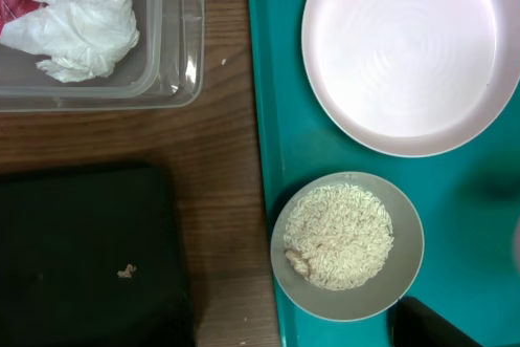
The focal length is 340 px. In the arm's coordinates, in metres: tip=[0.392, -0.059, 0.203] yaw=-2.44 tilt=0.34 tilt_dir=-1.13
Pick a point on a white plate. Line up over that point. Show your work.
White plate: at (413, 62)
Going straight down, the gripper lands at: (272, 200)
Error right in the image: about 0.119 m
Error up in the image: about 0.118 m
Image right, in the arm's axes = (cos(yaw), sin(yaw)) = (cos(-2.44), sin(-2.44)) = (-0.764, -0.645)
Image up, in the arm's axes = (-sin(yaw), cos(yaw)) = (0.645, -0.764)
Move = error right * image right + error up * image up = 0.119 * (-0.764, -0.645) + 0.118 * (0.645, -0.764) = (-0.015, -0.167) m
Target = tip + move = (0.392, -0.059) + (-0.015, -0.167) = (0.377, -0.226) m
Distance to move = sqrt((-0.015)^2 + (-0.167)^2) = 0.168 m
Lined up to begin with (within 0.02 m)? 0.168 >= 0.02, so no
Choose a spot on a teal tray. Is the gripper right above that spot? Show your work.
Teal tray: at (469, 187)
Going straight down, the gripper lands at: (272, 200)
Error right in the image: about 0.181 m
Error up in the image: about 0.011 m
Image right, in the arm's axes = (cos(yaw), sin(yaw)) = (cos(-2.44), sin(-2.44)) = (-0.764, -0.645)
Image up, in the arm's axes = (-sin(yaw), cos(yaw)) = (0.645, -0.764)
Move = error right * image right + error up * image up = 0.181 * (-0.764, -0.645) + 0.011 * (0.645, -0.764) = (-0.131, -0.125) m
Target = tip + move = (0.392, -0.059) + (-0.131, -0.125) = (0.261, -0.184) m
Distance to move = sqrt((-0.131)^2 + (-0.125)^2) = 0.181 m
Lined up (within 0.02 m)? 0.181 >= 0.02, so no
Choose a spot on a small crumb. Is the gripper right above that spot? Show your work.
Small crumb: at (125, 273)
Going straight down, the gripper lands at: (272, 200)
Error right in the image: about -0.127 m
Error up in the image: about -0.065 m
Image right, in the arm's axes = (cos(yaw), sin(yaw)) = (cos(-2.44), sin(-2.44)) = (-0.764, -0.645)
Image up, in the arm's axes = (-sin(yaw), cos(yaw)) = (0.645, -0.764)
Move = error right * image right + error up * image up = -0.127 * (-0.764, -0.645) + (-0.065) * (0.645, -0.764) = (0.055, 0.132) m
Target = tip + move = (0.392, -0.059) + (0.055, 0.132) = (0.447, 0.073) m
Distance to move = sqrt(0.055^2 + 0.132^2) = 0.143 m
Lined up (within 0.02 m)? 0.143 >= 0.02, so no
